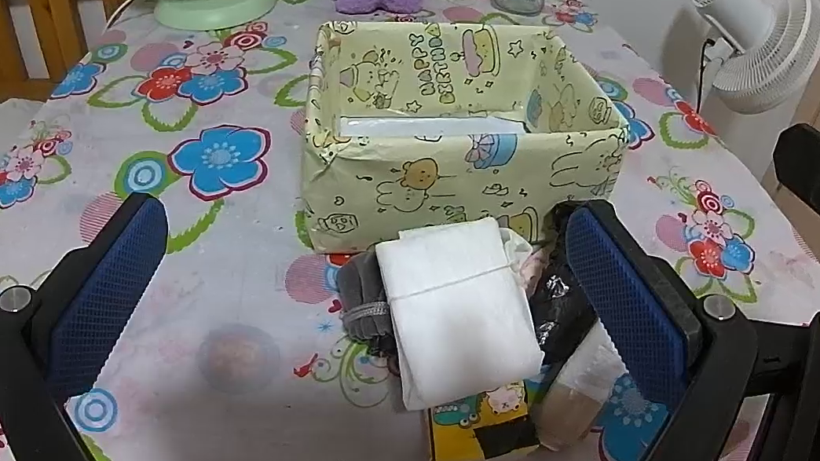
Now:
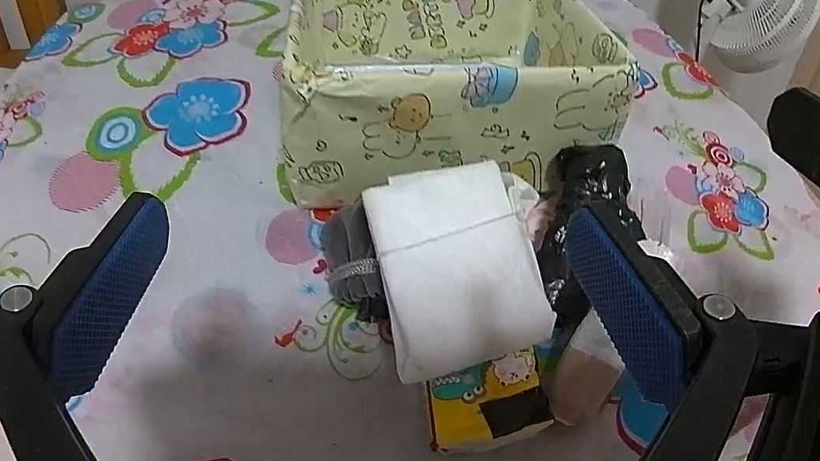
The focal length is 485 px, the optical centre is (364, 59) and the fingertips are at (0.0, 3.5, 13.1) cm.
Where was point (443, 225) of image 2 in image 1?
[446, 274]
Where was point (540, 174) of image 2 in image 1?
[537, 226]
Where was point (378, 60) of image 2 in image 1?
[390, 113]
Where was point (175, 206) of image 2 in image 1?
[199, 246]
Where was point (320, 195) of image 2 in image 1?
[336, 243]
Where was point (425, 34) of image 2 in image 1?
[434, 91]
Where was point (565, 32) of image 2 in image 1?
[564, 92]
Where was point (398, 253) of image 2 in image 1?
[406, 298]
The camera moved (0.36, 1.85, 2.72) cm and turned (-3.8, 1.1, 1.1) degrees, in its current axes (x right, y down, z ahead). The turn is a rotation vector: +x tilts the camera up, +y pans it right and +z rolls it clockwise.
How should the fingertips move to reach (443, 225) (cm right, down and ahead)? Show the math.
Same point in image 1: (446, 274)
Lens distortion: too large to triangulate
Estimated depth ≈ 19.7 cm
Right of the camera ≈ 3.4 cm
Down from the camera ≈ 7.1 cm
From the fingertips = (right, down, depth) - fingertips = (3.4, 7.1, 19.7) - (0.0, 3.5, 13.1) = (3.4, 3.6, 6.6) cm
Between the fingers? no
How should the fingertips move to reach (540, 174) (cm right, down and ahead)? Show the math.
Same point in image 1: (537, 226)
Lens distortion: too large to triangulate
Estimated depth ≈ 27.4 cm
Right of the camera ≈ 10.7 cm
Down from the camera ≈ 7.0 cm
From the fingertips = (right, down, depth) - fingertips = (10.7, 7.0, 27.4) - (0.0, 3.5, 13.1) = (10.7, 3.5, 14.3) cm
Between the fingers? no
